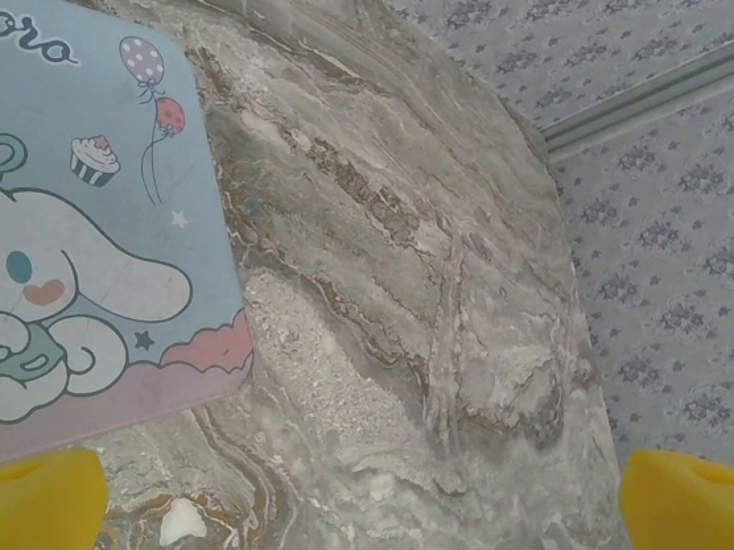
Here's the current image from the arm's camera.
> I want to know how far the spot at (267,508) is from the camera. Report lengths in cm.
It's 24.8 cm away.
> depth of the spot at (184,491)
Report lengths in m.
It's roughly 0.219 m from the lens.
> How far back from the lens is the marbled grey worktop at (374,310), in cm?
The camera is 35.3 cm from the marbled grey worktop at (374,310).
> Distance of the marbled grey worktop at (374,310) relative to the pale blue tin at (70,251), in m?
Looks like 0.234 m.
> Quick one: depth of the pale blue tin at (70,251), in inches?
It's about 5.4 in away.
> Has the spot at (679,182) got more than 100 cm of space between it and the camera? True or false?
False.
